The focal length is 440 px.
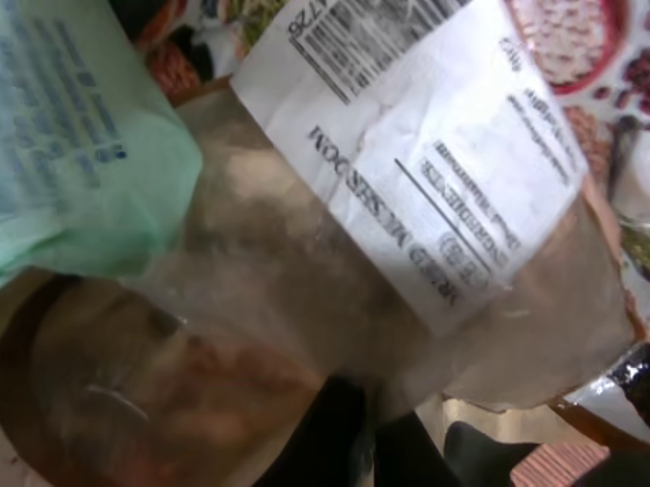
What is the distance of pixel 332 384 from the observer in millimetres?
87

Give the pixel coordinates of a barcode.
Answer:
[360, 33]

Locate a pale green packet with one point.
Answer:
[37, 135]

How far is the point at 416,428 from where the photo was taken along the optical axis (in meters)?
0.069

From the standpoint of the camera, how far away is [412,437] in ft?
0.216

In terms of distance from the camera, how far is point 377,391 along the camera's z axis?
0.276 ft
